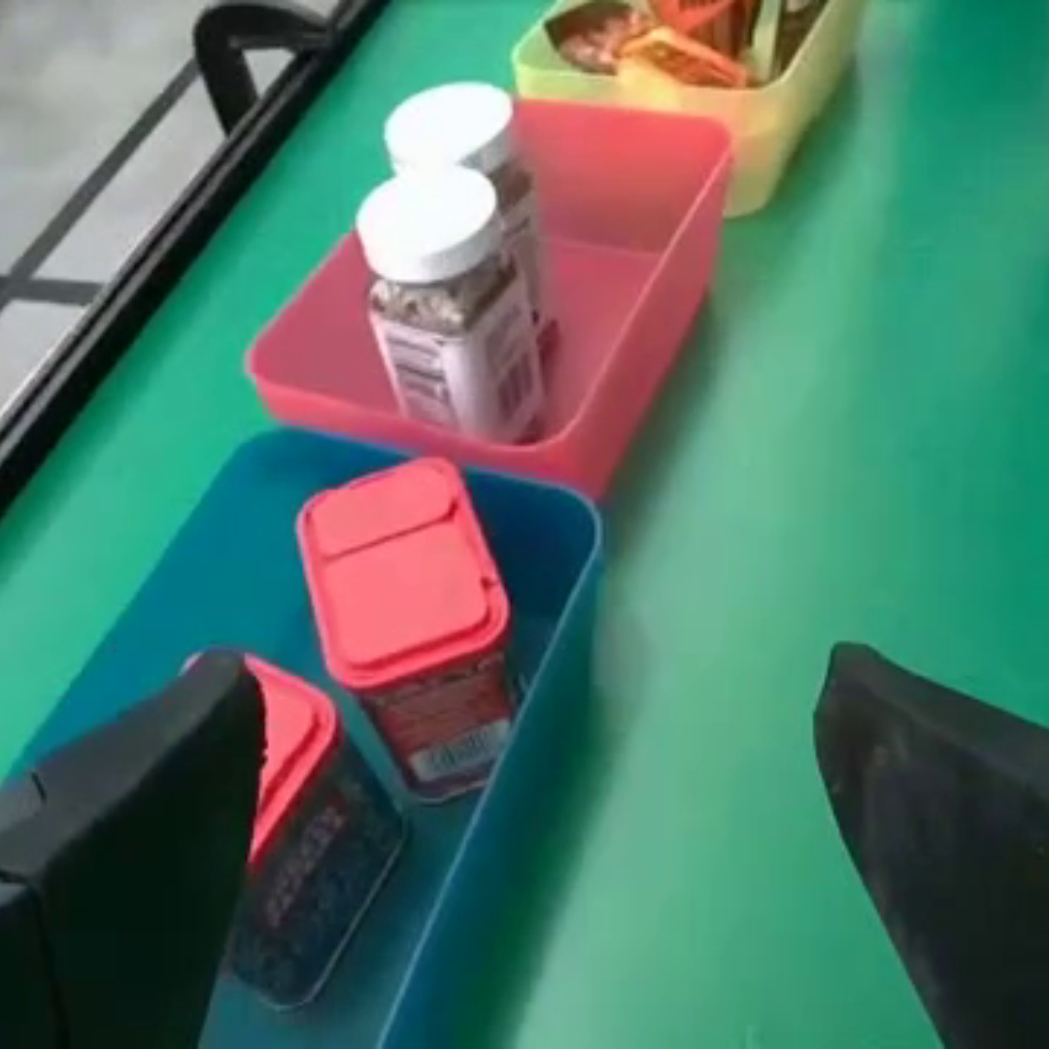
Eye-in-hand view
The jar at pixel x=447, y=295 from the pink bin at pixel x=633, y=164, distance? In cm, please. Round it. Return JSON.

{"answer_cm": 17}

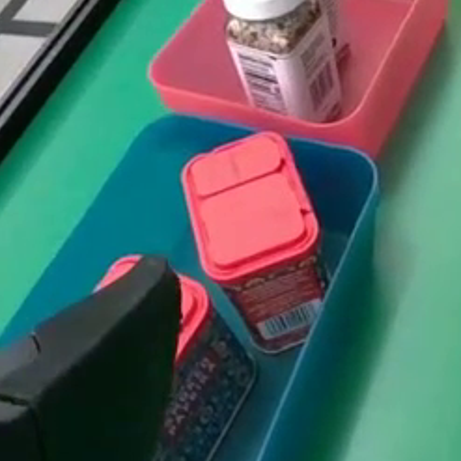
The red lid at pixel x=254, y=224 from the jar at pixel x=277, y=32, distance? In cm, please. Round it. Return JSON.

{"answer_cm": 11}

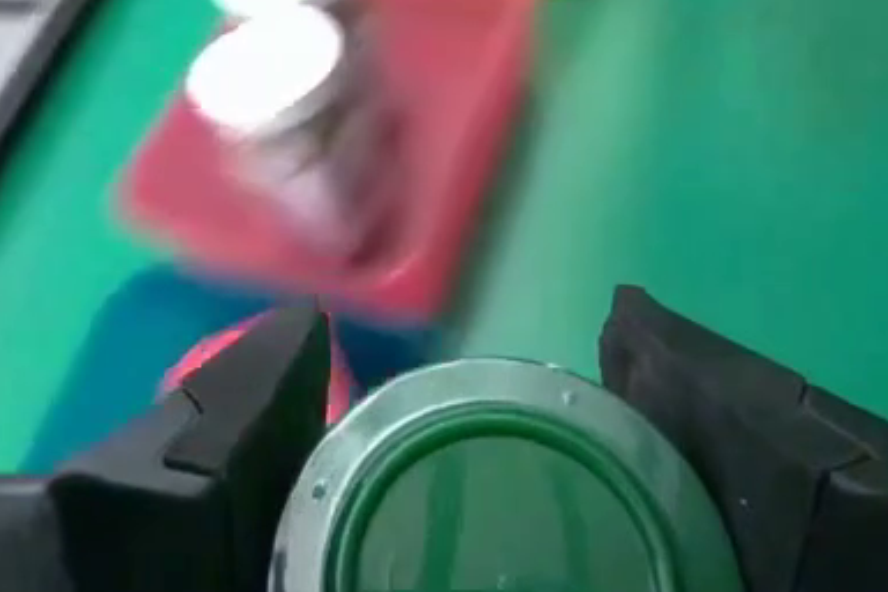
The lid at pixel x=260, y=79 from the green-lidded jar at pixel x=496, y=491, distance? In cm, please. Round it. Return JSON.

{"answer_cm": 21}

